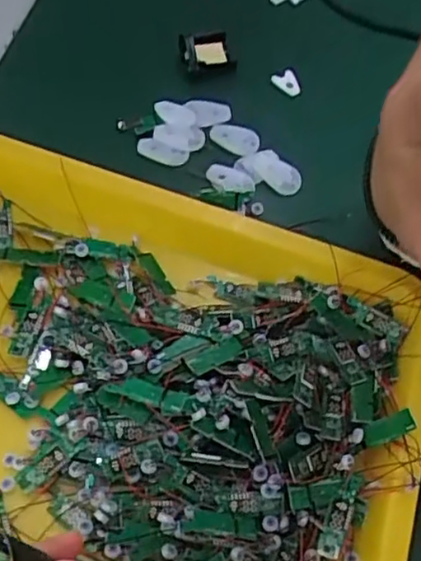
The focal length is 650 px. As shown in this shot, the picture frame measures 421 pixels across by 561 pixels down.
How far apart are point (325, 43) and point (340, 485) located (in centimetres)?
41.1

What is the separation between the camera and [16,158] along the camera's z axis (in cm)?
40.7

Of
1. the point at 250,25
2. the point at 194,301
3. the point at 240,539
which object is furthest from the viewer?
the point at 250,25

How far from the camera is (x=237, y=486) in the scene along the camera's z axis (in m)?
0.326

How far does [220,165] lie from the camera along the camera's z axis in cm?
45.7

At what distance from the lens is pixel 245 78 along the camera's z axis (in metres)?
0.528

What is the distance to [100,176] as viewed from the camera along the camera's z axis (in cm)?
41.0

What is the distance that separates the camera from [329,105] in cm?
61.0

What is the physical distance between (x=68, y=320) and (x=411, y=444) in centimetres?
20.5

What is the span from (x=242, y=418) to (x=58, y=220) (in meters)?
0.182

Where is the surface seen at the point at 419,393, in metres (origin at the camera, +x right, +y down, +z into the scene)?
(0.116, 0.063, 0.356)

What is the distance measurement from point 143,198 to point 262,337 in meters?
0.118

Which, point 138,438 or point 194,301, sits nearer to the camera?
point 138,438

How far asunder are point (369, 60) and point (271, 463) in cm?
45.0

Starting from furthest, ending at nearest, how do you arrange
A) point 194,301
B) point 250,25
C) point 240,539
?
point 250,25
point 194,301
point 240,539

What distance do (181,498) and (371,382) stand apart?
0.421 ft

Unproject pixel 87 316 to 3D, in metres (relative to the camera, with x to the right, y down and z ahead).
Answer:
(-0.072, 0.022, 0.380)

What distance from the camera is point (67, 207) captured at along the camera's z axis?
1.380ft

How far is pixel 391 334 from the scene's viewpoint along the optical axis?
39.1 cm

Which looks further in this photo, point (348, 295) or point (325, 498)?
point (348, 295)

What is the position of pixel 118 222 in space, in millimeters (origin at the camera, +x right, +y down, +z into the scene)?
(-60, -37, 428)

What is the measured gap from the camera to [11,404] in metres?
0.348

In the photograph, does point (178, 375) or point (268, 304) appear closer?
point (178, 375)
